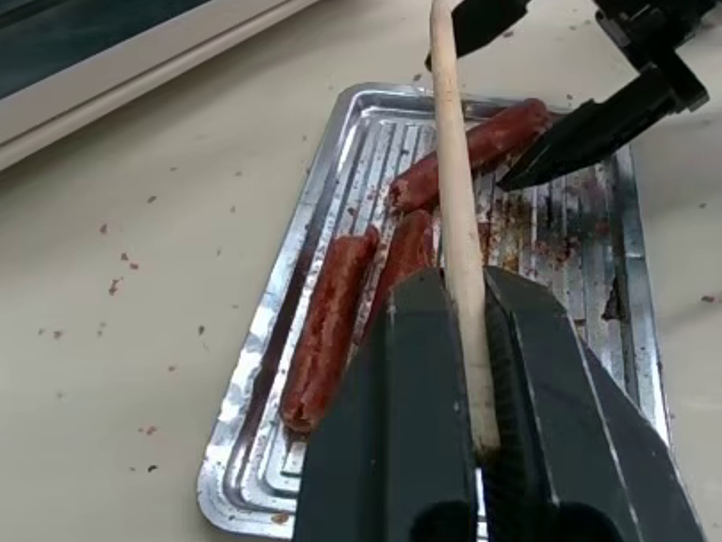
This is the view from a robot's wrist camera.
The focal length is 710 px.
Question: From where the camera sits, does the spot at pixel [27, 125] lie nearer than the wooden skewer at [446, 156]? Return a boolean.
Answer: False

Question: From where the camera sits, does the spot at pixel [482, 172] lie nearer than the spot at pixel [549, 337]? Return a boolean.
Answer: False

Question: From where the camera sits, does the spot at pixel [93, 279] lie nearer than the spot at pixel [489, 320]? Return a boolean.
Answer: False

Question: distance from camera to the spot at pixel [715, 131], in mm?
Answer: Around 313 millimeters

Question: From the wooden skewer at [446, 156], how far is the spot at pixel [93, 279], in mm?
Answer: Around 201 millimeters

